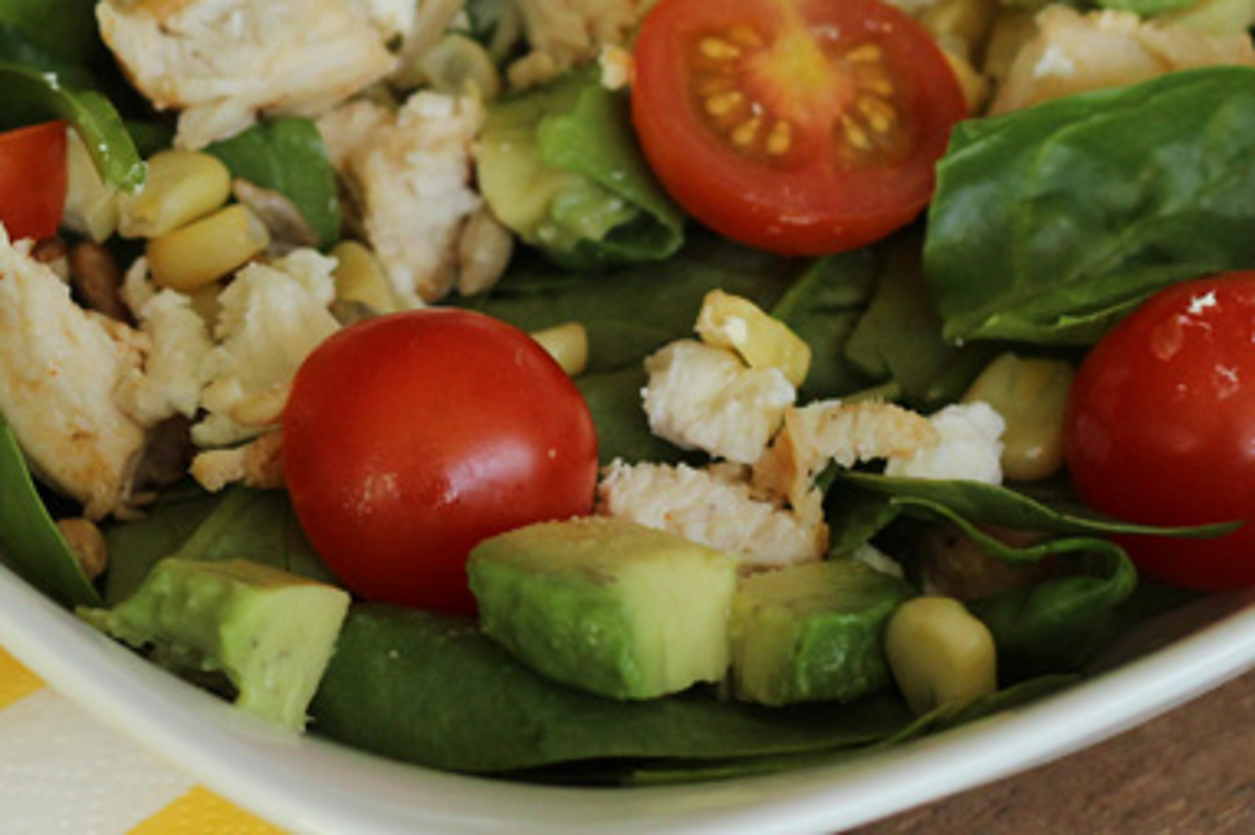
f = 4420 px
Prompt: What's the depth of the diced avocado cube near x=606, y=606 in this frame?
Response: 12.3 in

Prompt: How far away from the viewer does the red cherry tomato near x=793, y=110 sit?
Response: 14.1 in

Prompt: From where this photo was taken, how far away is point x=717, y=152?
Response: 14.0 in

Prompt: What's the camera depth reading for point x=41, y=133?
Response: 13.7 in

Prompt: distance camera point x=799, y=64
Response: 14.2 in

